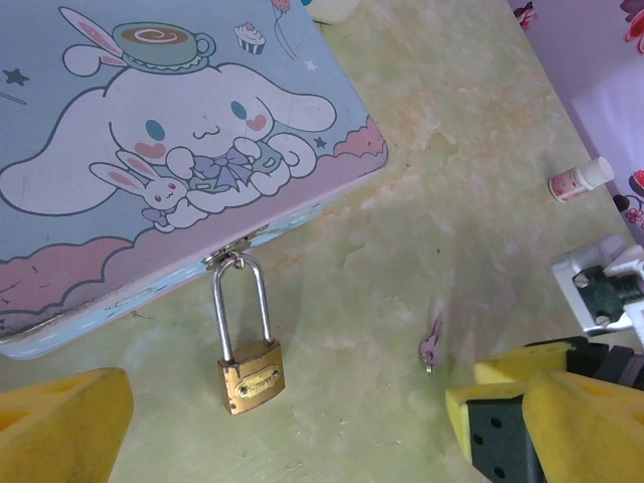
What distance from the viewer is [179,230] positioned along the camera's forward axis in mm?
128

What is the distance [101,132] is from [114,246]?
39 millimetres

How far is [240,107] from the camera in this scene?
0.157 m

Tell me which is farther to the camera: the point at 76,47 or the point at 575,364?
the point at 575,364

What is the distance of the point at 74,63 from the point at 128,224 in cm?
5.8

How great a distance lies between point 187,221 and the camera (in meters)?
0.131

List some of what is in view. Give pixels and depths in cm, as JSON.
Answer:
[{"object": "padlock", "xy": [251, 375], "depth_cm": 17.9}, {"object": "tin", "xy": [181, 152], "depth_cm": 13.8}]

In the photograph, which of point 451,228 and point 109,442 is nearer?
point 109,442

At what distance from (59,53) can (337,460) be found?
0.213 m

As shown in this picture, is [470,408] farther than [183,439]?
Yes

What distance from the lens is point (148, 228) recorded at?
123mm

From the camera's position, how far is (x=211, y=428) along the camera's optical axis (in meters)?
0.181

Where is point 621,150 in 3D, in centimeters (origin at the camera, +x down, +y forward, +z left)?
(-12.4, 53.5, -40.9)

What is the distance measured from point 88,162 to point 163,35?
6.2 centimetres

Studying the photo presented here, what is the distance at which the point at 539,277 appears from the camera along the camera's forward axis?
35.3 centimetres

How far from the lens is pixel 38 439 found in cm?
6.5

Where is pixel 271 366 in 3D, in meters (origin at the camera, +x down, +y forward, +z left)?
(0.059, 0.186, 0.024)

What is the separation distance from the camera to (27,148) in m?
0.114
